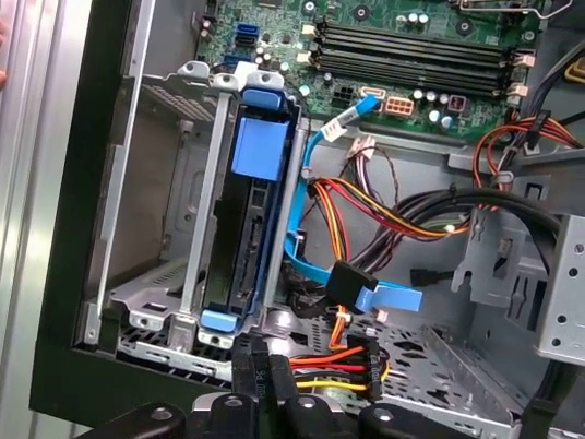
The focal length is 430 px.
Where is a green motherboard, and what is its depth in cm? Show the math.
Location: (324, 3)
Opposite edges: (209, 2), (527, 50)
Size in pixels = sqrt((527 - 209)**2 + (50 - 2)**2) = 322 px
Actual size ~ 23.4 cm
Distance = focal length * actual size / size in pixels = 430 * 23.4 / 322 = 31.2 cm
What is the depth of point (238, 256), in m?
0.208
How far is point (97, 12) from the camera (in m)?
0.193
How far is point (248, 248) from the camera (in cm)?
20.8
